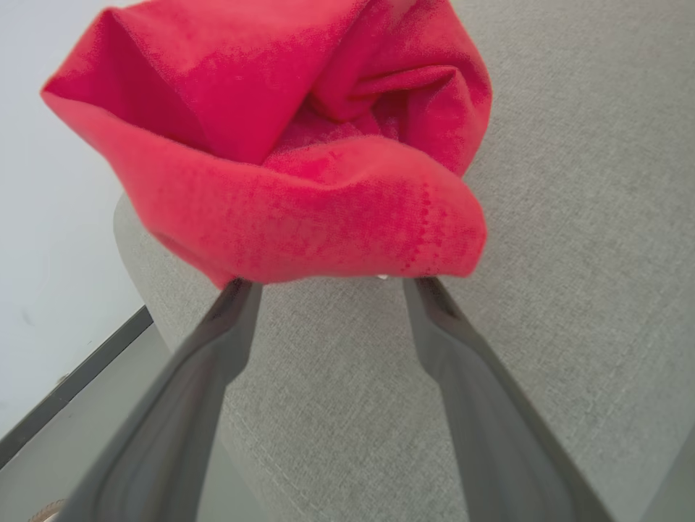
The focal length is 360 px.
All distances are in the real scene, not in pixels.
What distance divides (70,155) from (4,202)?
0.404 feet

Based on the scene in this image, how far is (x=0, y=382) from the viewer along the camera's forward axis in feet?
2.023

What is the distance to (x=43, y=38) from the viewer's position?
0.437m

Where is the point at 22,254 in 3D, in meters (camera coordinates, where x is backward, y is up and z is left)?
(-0.551, 0.010, 0.555)

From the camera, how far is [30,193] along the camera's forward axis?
1.707 ft

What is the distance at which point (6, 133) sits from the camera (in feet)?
1.508

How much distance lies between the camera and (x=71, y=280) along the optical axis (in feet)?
2.077

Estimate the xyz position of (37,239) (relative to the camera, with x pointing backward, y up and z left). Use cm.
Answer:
(-56.0, 3.7, 53.3)

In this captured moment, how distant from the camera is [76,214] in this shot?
23.15 inches

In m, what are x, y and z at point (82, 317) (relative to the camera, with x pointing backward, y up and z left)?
(-0.675, -0.115, 0.537)

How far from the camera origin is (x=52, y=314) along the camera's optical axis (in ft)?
2.073

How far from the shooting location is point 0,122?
17.67 inches

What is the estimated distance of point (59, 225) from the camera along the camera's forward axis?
576 millimetres
